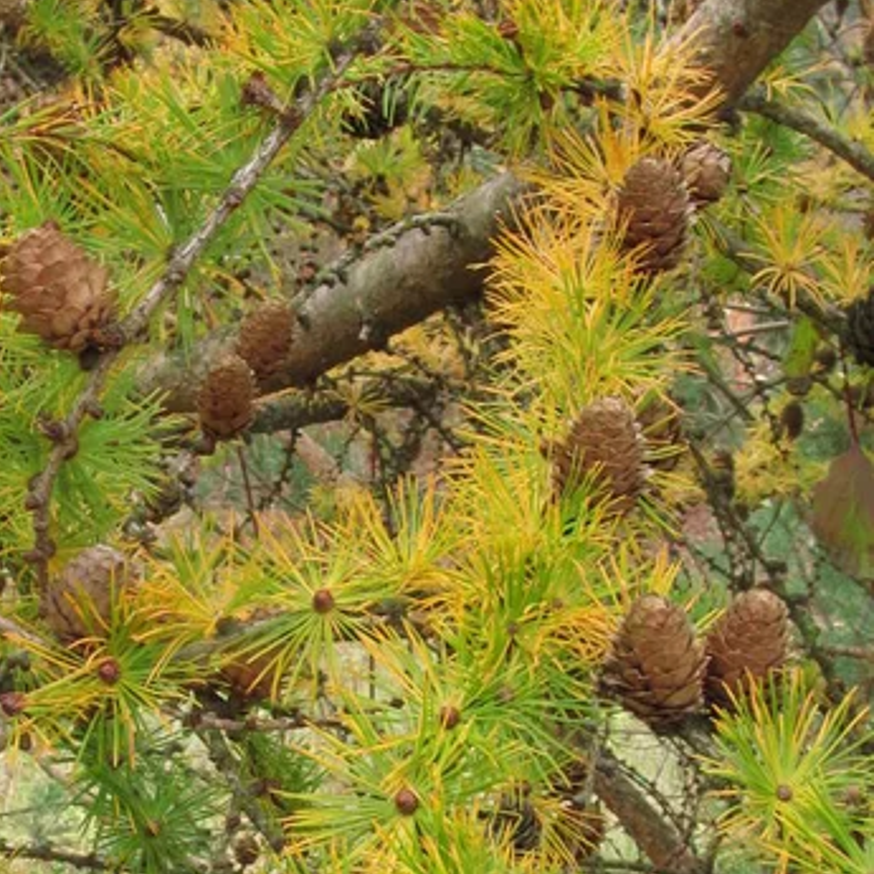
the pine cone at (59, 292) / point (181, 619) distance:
8.9 cm.
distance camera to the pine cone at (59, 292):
68.7 cm.
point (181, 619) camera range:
70.0 cm.
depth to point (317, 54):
72.7 cm.
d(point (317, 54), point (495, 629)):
18.2 cm.
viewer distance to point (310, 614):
67.3 cm.
